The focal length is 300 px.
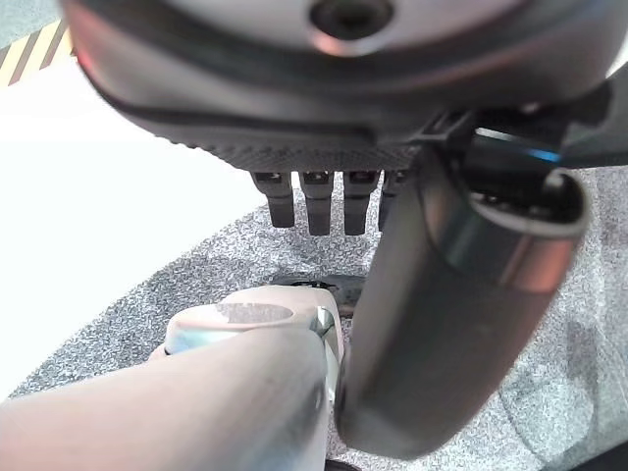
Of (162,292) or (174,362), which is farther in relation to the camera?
(162,292)

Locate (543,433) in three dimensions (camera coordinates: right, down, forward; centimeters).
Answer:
(34.9, 30.5, 49.0)

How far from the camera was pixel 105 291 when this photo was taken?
45.0 cm

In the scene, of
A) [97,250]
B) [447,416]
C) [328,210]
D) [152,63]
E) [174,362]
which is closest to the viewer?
[152,63]

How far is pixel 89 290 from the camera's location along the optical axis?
0.449 m

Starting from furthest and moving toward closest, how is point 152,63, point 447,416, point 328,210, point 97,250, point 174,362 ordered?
1. point 97,250
2. point 328,210
3. point 174,362
4. point 447,416
5. point 152,63

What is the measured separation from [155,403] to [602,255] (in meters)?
0.694

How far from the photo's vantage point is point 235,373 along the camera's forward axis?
13.3cm

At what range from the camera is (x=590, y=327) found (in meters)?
0.514

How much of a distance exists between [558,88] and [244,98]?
52mm

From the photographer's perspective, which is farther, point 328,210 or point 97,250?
point 97,250

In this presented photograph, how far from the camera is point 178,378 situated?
89mm

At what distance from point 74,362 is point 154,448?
52.5 centimetres

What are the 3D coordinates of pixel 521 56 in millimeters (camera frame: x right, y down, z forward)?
(27, -27, 43)

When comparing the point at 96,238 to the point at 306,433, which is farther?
the point at 96,238

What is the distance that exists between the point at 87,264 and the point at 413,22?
1.851ft

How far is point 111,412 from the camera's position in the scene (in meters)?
0.068

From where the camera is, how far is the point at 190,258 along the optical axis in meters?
0.463

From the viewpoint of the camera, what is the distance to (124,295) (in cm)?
45.2

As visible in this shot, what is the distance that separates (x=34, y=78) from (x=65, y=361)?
46.0 centimetres

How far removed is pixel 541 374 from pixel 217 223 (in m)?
0.586

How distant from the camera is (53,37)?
0.487m

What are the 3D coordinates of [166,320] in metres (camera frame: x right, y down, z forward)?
(-0.251, 0.111, 0.453)
